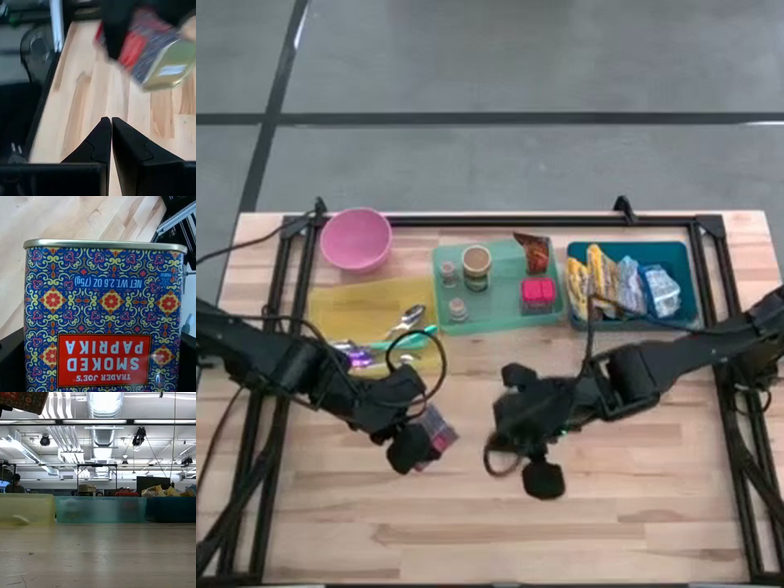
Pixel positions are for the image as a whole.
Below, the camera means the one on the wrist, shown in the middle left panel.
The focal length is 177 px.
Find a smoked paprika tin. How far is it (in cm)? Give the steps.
Pixel: (103, 313)
Opposite edges: (24, 315), (179, 315)
Span in pixels = 179 - 24 = 155 px
True span ≈ 6.0 cm
Depth = focal length · true span / span in pixels = 177 · 6.0 / 155 = 6.9 cm
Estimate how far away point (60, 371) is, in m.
0.067
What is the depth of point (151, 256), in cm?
6.5
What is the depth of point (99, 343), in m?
0.067
